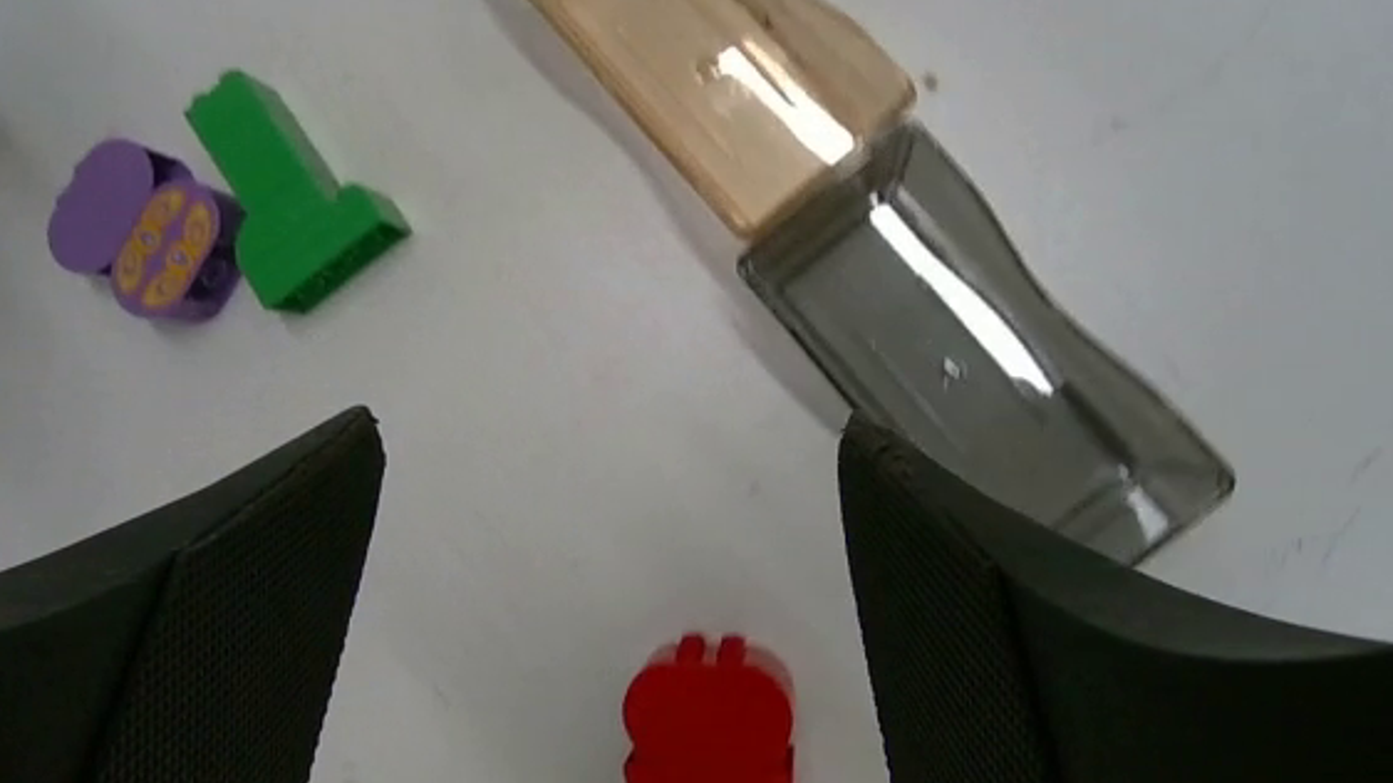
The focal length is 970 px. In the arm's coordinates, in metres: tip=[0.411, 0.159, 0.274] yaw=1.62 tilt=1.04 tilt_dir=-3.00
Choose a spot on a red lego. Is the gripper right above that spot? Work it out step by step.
Red lego: at (710, 756)
Going straight down, the gripper lands at: (726, 452)
Offset right in the image ≈ -0.004 m
Offset up in the image ≈ -0.112 m
Image right, in the arm's axes = (cos(yaw), sin(yaw)) = (cos(1.62), sin(1.62)) = (-0.049, 0.999)
Image up, in the arm's axes = (-sin(yaw), cos(yaw)) = (-0.999, -0.049)
Move = offset right * image right + offset up * image up = -0.004 * (-0.049, 0.999) + (-0.112) * (-0.999, -0.049) = (0.112, 0.001) m
Target = tip + move = (0.411, 0.159) + (0.112, 0.001) = (0.523, 0.160) m
Distance to move = sqrt(0.112^2 + 0.001^2) = 0.112 m
Lined up (within 0.02 m)? 0.112 >= 0.02, so no
